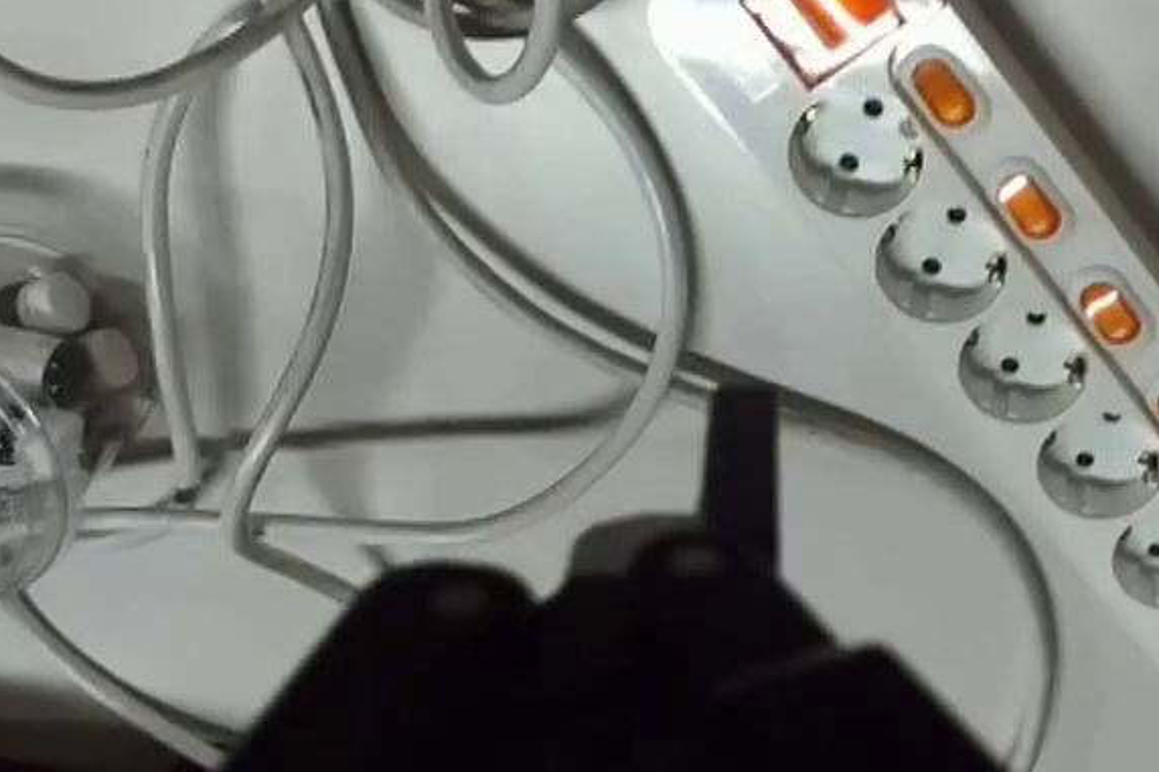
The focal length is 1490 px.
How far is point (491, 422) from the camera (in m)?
0.54
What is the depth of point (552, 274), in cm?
50.8
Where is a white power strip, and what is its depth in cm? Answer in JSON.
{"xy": [819, 31], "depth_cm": 41.8}
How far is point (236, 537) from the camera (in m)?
0.55
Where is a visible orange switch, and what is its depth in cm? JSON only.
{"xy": [1107, 309], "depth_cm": 44.3}
